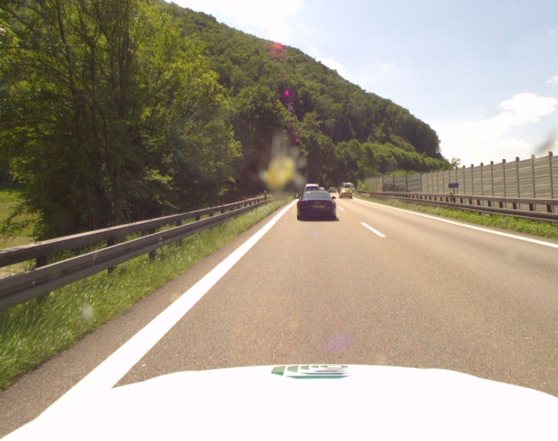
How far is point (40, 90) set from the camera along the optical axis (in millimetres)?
19161

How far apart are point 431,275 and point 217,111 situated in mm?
21808

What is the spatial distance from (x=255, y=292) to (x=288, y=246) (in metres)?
5.59

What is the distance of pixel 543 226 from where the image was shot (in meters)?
14.8

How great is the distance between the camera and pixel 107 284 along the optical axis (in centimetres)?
684

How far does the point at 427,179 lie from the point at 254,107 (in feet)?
97.7

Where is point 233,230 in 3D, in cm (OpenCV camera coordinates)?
(-146, 28, 1575)

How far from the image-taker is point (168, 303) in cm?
672

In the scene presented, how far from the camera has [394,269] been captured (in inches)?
347

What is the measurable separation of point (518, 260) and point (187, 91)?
81.2 feet

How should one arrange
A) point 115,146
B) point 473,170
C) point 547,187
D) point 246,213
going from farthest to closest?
point 473,170, point 547,187, point 246,213, point 115,146

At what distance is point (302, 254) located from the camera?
10934 millimetres

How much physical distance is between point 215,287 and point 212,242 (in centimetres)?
454

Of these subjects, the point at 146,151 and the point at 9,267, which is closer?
the point at 9,267

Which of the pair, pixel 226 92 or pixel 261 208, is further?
pixel 226 92

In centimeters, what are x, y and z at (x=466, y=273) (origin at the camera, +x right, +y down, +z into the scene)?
(336, 92, 834)

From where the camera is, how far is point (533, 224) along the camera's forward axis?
1562 cm

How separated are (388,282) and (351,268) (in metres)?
1.52

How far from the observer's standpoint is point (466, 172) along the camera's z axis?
37162 mm

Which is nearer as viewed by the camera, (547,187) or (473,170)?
(547,187)

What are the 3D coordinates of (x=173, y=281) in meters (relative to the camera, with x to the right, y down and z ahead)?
(-1.72, 0.99, 8.07)

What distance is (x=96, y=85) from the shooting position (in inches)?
754

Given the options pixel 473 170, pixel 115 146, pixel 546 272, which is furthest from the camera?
pixel 473 170
